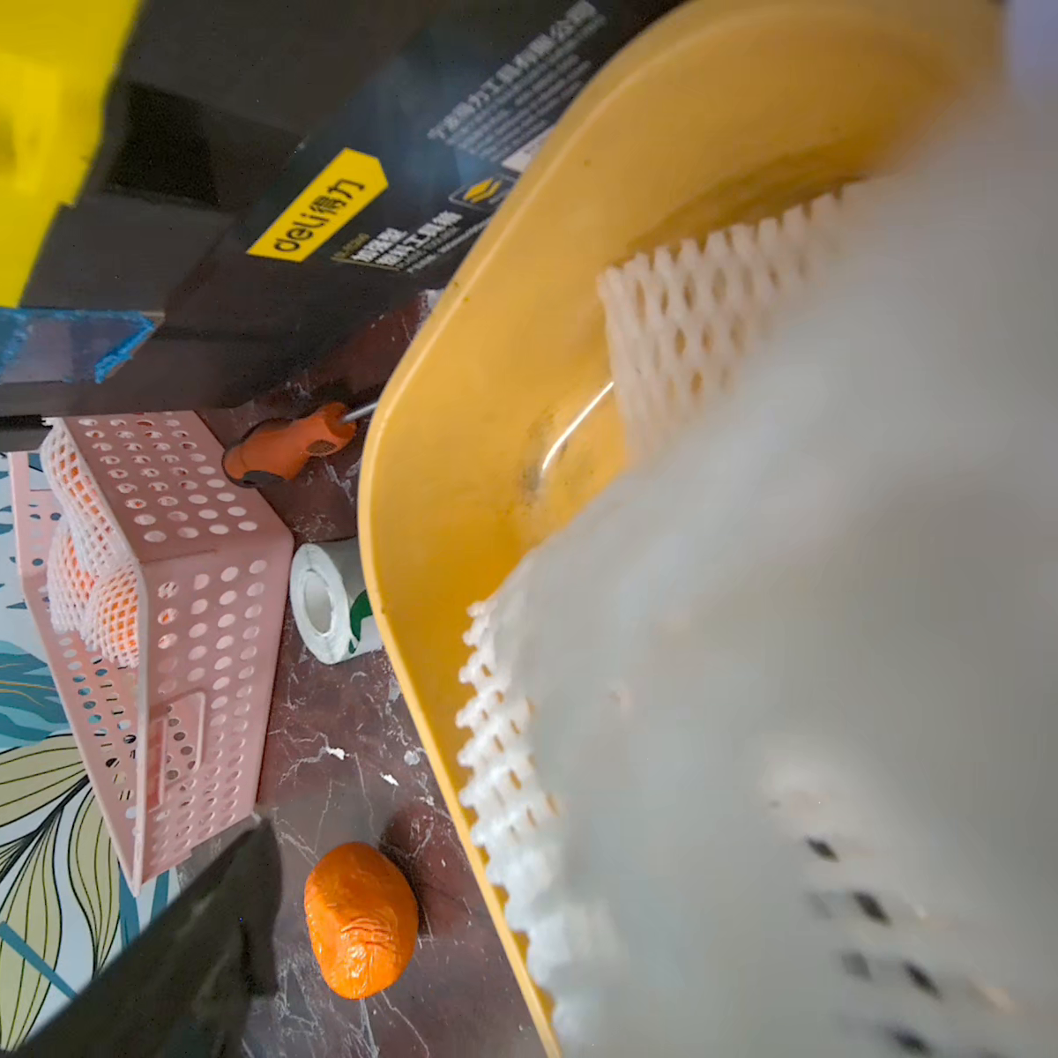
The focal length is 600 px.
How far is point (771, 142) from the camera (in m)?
0.101
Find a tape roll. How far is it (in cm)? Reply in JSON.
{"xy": [326, 575], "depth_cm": 26.8}
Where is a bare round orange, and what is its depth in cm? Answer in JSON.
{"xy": [361, 905], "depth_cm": 28.3}
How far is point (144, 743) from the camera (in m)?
0.312
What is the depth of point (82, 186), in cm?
9.0
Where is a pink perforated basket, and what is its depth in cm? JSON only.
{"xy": [167, 721], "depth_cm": 32.5}
